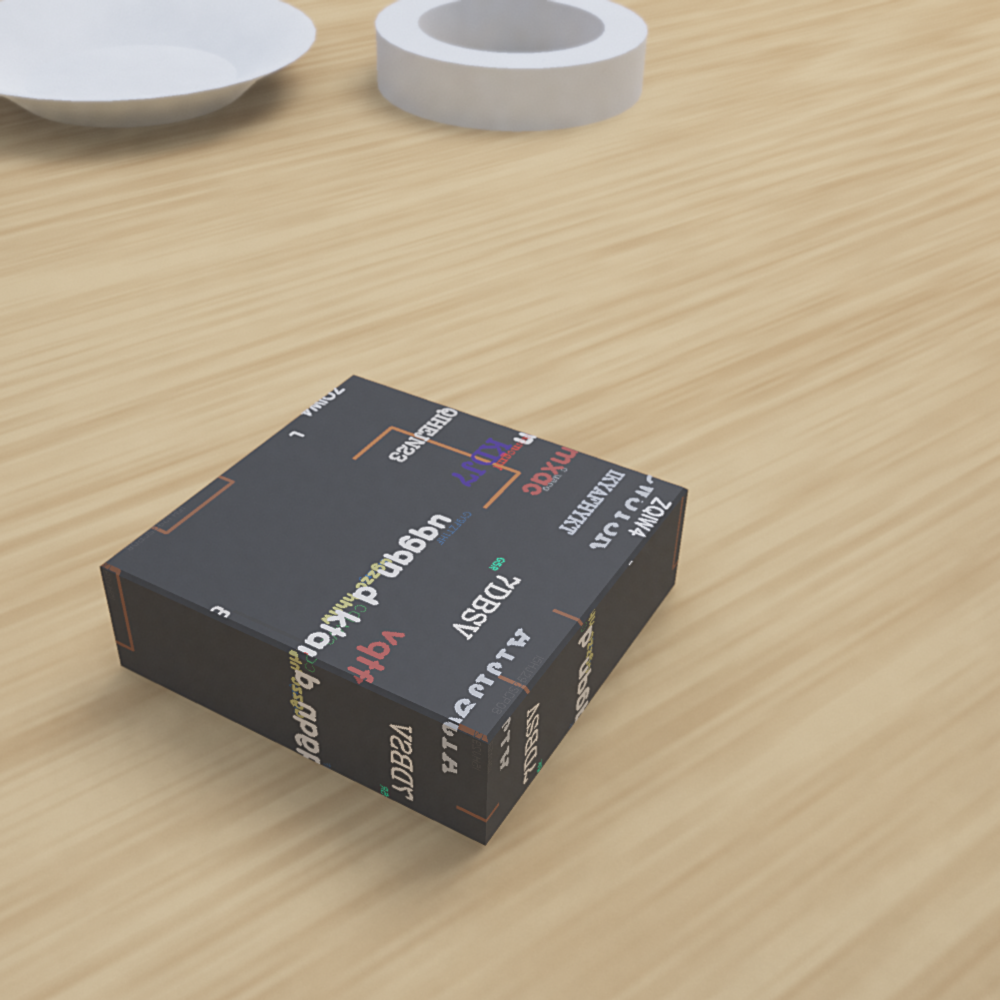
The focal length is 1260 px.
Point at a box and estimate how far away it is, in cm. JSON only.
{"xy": [402, 595], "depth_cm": 22.6}
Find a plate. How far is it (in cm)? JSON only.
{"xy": [141, 56], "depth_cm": 52.8}
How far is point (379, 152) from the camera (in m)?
0.46
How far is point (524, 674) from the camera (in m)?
0.21
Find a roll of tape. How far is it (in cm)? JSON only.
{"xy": [510, 78], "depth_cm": 46.9}
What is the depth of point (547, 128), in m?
0.48
